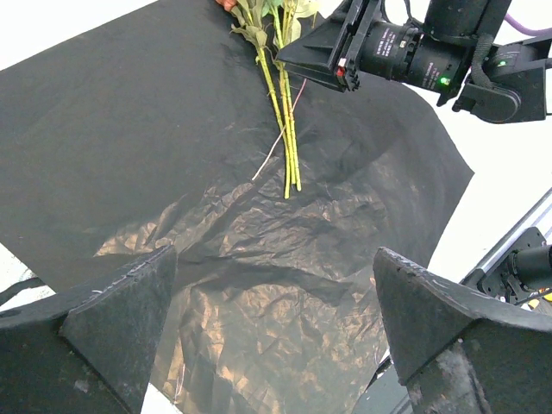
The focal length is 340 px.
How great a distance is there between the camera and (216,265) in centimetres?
36.7

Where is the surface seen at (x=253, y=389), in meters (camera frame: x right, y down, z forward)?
(-0.024, 0.182, 0.339)

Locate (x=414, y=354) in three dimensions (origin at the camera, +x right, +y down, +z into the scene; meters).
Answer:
(0.043, 0.045, 0.104)

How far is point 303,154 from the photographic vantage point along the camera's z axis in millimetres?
458

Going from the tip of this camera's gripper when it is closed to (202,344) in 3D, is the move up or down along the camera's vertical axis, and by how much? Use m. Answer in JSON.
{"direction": "down", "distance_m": 0.114}

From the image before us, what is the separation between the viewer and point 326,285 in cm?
41.0

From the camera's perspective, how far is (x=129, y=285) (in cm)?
10.2

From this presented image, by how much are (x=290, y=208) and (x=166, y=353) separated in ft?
0.700

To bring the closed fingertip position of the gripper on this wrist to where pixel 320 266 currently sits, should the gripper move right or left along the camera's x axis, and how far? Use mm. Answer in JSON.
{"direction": "right", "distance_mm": 55}

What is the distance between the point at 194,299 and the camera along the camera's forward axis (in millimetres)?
345

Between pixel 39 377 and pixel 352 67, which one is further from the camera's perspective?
pixel 352 67

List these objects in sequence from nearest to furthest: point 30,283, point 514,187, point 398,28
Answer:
point 30,283, point 398,28, point 514,187

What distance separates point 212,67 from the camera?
0.450m

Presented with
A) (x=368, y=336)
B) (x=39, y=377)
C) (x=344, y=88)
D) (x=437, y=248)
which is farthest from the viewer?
(x=437, y=248)

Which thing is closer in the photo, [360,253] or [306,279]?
[306,279]

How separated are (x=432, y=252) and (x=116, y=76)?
48.2 cm

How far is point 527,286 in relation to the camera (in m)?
0.514

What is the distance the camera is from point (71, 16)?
1.308 ft

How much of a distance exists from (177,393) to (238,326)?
0.273ft

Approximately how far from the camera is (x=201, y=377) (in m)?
0.322

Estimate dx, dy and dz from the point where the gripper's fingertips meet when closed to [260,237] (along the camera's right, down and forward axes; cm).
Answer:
(-1.7, 1.3, 24.8)

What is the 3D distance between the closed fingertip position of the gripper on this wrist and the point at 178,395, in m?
0.239

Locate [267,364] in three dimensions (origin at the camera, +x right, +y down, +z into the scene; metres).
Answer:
(-0.010, 0.162, 0.353)

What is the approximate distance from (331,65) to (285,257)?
9.01 inches

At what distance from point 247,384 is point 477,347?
31.3cm

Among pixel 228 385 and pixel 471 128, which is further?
pixel 471 128

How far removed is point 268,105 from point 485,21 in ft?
0.848
